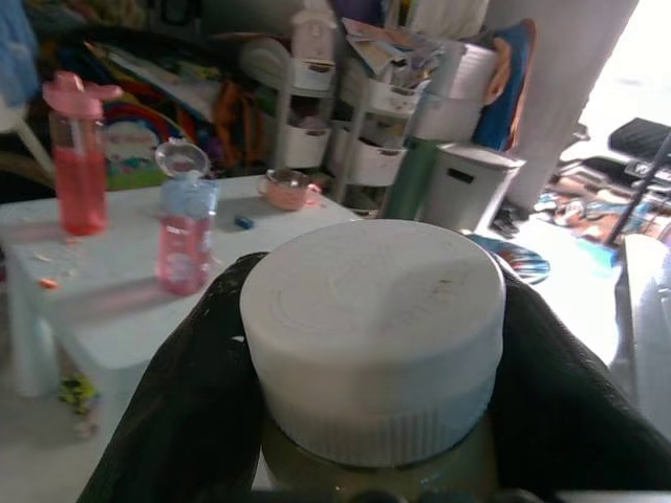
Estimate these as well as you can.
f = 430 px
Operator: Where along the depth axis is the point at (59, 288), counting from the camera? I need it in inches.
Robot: It's roughly 25.2 in from the lens.
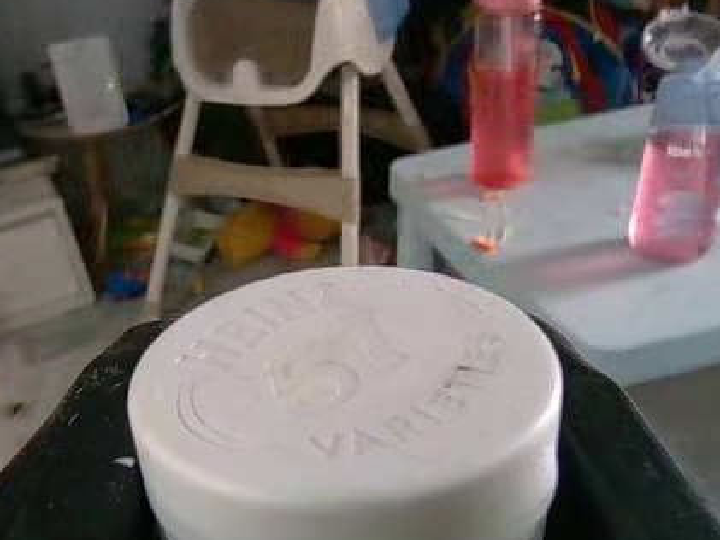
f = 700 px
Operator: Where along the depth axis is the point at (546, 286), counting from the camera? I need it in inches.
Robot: It's roughly 28.3 in from the lens.
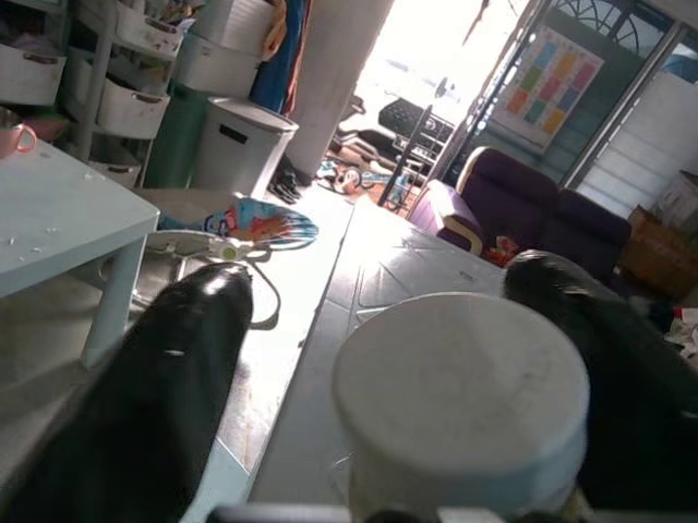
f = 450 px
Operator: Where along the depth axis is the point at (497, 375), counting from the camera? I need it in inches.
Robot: It's roughly 2.5 in from the lens.
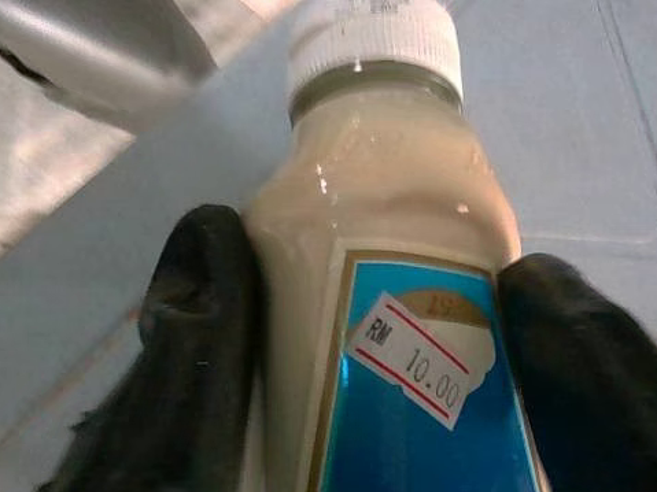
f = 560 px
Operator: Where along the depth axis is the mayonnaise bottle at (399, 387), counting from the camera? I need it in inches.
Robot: It's roughly 3.1 in from the lens.
